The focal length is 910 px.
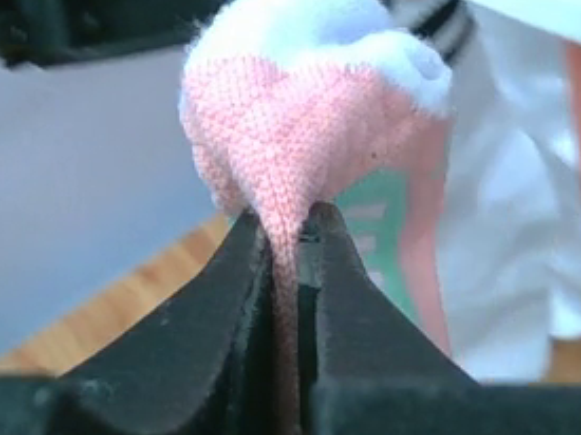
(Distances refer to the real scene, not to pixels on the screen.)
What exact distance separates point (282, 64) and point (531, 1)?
5.0 cm

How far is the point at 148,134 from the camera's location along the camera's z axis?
2.731 feet

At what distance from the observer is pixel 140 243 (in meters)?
0.891

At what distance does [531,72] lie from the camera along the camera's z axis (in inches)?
14.77

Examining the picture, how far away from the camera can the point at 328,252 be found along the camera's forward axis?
0.393 feet

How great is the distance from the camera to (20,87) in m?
0.745

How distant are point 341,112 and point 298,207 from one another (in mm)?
18

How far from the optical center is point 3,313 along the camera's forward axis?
85.3 cm

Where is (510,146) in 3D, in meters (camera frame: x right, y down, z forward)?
(0.104, -0.034, 0.424)

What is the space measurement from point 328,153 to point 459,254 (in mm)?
309

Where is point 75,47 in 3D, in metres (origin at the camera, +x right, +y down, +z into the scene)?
(-0.051, -0.040, 0.213)

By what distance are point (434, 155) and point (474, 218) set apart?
282 mm

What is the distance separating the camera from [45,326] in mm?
837

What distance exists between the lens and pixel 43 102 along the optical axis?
0.762 meters

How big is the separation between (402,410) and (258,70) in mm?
112

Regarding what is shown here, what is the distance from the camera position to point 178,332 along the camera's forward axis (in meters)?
0.094

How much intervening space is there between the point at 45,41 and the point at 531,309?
325mm

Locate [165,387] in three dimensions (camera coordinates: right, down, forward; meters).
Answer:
(-0.010, 0.014, 0.079)
